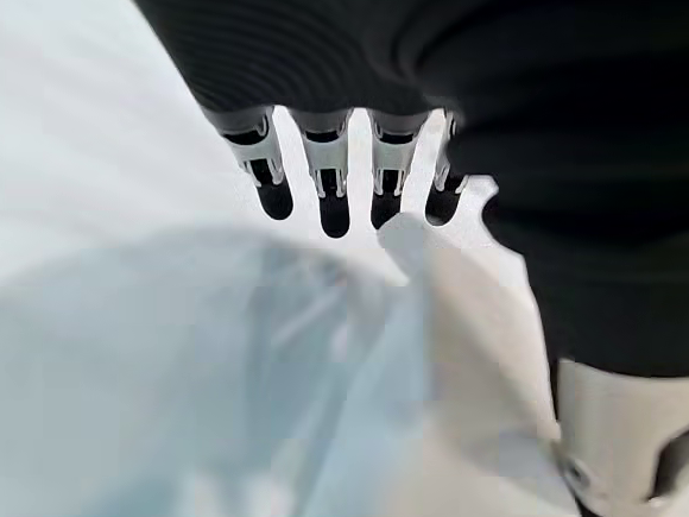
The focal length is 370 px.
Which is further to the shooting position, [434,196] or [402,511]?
[434,196]

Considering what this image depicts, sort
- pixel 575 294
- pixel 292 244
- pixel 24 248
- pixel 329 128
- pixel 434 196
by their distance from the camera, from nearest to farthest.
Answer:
1. pixel 575 294
2. pixel 329 128
3. pixel 434 196
4. pixel 24 248
5. pixel 292 244

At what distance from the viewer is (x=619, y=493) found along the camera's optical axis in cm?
9.1

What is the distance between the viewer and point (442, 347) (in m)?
0.163

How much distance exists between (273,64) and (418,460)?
0.468ft

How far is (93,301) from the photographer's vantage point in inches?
8.34

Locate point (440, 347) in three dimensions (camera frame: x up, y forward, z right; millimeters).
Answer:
(-40, 163, 43)

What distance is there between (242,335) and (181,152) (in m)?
0.158

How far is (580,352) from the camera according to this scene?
73 millimetres

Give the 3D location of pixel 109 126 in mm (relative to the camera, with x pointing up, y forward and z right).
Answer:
(95, 286, -171)

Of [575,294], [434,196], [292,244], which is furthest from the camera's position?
[292,244]

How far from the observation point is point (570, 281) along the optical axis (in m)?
0.062

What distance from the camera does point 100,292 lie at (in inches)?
8.50

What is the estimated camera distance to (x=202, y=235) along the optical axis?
0.859ft

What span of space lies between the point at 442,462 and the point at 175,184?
0.822 feet

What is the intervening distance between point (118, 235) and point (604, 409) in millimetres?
260

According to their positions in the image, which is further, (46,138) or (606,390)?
(46,138)

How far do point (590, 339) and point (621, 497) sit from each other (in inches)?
2.31

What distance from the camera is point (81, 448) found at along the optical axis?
172 millimetres

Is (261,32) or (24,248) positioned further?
(24,248)

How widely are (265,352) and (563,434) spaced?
0.564ft

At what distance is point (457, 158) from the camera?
65mm

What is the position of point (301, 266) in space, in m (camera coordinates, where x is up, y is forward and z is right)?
(-0.007, 0.277, -0.032)
